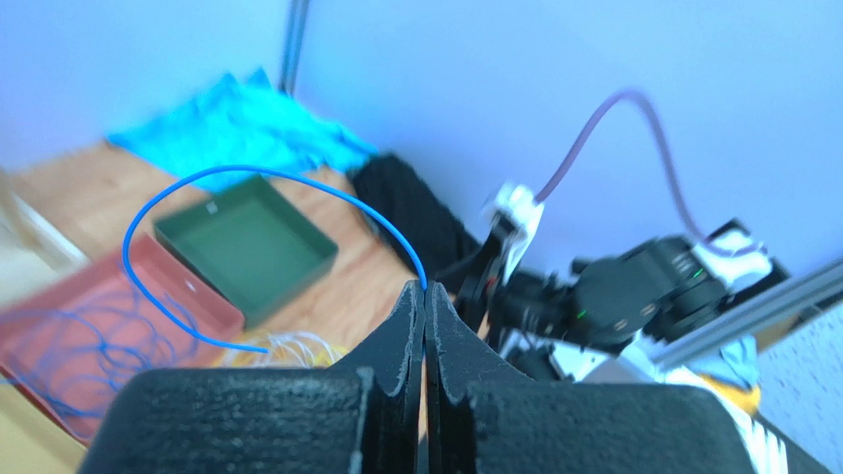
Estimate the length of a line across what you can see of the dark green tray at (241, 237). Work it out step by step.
Physical span: about 20.9 cm
Edges: (205, 200), (298, 294)
Apparent span = sqrt((298 - 205)^2 + (294 - 200)^2) = 132 px
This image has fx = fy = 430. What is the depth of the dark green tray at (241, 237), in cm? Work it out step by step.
Depth = focal length * physical span / apparent span = 430 * 20.9 / 132 = 68.1 cm
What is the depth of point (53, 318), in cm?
52.0
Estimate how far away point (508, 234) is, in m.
0.36
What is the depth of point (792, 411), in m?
1.84
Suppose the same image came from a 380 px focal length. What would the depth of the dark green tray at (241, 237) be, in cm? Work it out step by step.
Depth = focal length * physical span / apparent span = 380 * 20.9 / 132 = 60.2 cm
